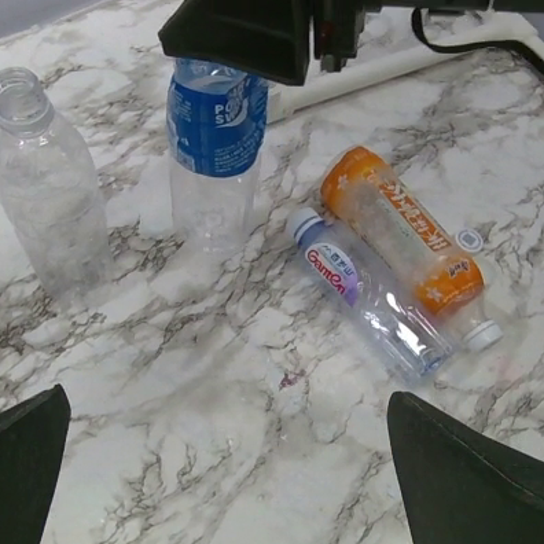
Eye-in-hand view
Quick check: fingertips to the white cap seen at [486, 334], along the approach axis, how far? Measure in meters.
Approximately 0.202 metres.
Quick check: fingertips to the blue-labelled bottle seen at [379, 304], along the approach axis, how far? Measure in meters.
Approximately 0.249 metres.
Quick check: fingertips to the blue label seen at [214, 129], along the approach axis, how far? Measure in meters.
Approximately 0.219 metres.
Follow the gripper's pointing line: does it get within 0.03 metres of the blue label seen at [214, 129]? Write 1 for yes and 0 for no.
0
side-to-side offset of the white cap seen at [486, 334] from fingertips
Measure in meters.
0.200 metres to the right.
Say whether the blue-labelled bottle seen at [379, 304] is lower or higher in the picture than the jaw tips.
The blue-labelled bottle seen at [379, 304] is higher in the picture.
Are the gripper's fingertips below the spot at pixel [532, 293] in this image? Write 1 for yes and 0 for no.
1.
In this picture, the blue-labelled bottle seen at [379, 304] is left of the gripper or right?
From what I can see, right.
